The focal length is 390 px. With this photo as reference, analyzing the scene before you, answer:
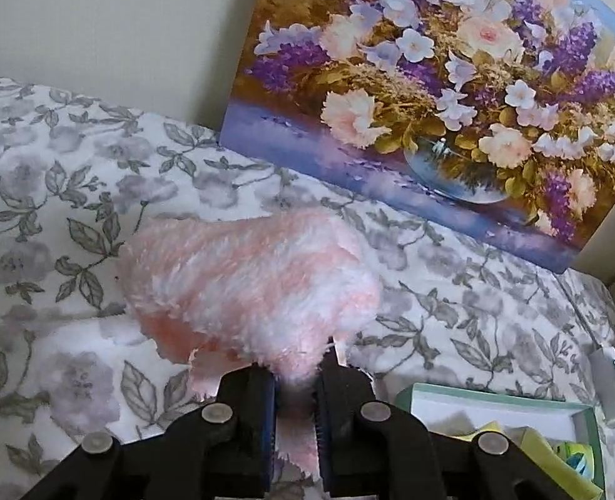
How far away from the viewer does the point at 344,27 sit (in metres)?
0.37

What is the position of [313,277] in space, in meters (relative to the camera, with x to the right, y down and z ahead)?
(0.002, 0.008, 0.105)

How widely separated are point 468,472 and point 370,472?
0.02 m

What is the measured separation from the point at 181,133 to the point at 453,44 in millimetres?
358

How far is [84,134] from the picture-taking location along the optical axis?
41.1 centimetres

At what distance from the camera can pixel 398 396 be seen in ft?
1.04

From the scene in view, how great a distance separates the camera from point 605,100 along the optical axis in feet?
1.22

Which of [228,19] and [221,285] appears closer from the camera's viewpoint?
[221,285]

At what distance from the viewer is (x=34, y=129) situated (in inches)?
15.30

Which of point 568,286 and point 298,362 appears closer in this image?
point 298,362

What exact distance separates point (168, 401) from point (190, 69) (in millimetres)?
419

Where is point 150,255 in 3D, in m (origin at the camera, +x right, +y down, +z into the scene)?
(-0.049, 0.002, 0.112)

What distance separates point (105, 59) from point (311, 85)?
306mm

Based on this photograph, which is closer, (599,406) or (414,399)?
(414,399)

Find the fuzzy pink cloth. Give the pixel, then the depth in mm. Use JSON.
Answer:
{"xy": [249, 292], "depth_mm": 102}

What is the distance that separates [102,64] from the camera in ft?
1.48

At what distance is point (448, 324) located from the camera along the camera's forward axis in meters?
0.41

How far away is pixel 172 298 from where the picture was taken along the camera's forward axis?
0.11 metres
